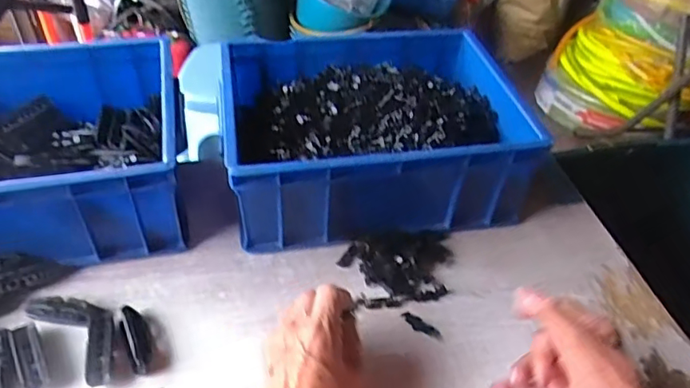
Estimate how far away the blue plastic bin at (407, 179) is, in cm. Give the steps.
Opposite edges: (223, 163), (551, 138)
Real size ≈ 40.9 cm
Size in the image = sqrt((551 - 223)^2 + (163 - 138)^2) = 329 px
Focal length ≈ 540 px
Depth = focal length * real size / size in the image = 540 * 40.9 / 329 = 67.1 cm
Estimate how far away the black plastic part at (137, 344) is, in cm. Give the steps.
Opposite edges: (125, 305), (144, 374)
Real size ≈ 6.7 cm
Size in the image = sqrt((144 - 125)^2 + (374 - 305)^2) = 72 px
Depth = focal length * real size / size in the image = 540 * 6.7 / 72 = 50.2 cm
